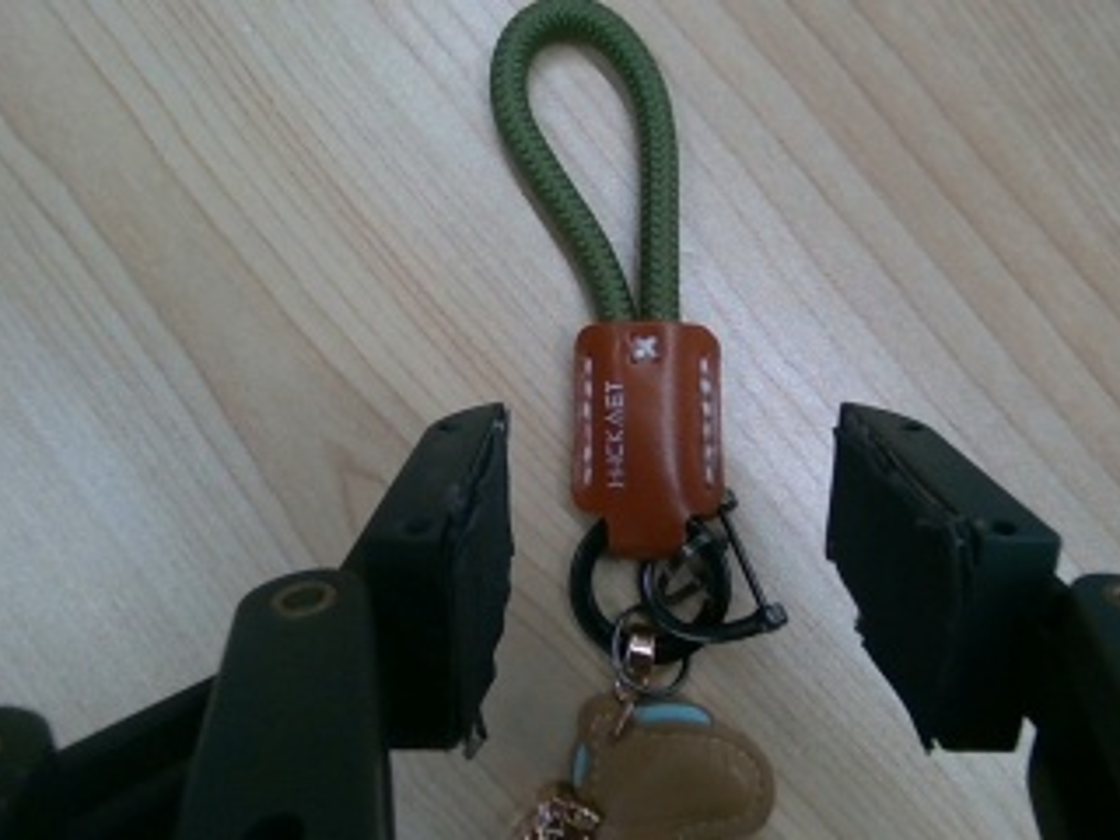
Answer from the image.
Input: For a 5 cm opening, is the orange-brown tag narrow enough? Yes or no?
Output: yes
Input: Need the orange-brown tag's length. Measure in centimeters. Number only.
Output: 3.9
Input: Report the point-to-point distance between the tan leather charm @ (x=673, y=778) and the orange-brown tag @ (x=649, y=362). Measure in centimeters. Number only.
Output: 7.0
